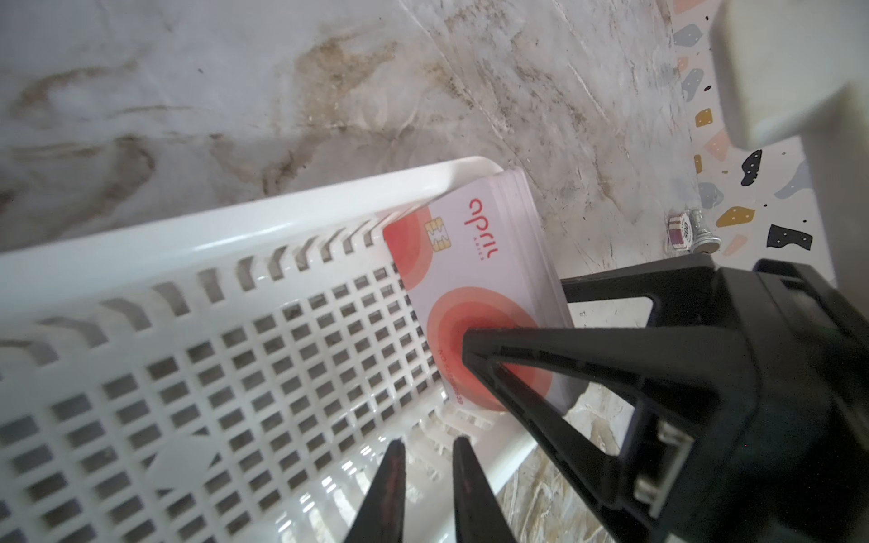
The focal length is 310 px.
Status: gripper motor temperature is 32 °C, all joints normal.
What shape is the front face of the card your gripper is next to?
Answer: The front face of the card is a rectangle with rounded corners.
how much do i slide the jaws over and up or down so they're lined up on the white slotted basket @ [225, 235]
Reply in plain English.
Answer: Roughly 1.8 inches to the left and 2.6 inches up.
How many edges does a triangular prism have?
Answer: A triangular prism has nine edges.
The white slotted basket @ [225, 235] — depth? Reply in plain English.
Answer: That's 2.8 inches.
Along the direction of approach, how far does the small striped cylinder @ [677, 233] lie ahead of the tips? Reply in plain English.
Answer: Around 10.1 inches forward.
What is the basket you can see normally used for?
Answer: Holding and organising small items
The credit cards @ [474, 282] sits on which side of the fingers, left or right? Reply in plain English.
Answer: Right, no doubt.
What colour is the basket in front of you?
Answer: White
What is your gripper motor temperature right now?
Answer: My gripper motor temperature is 32 °C.
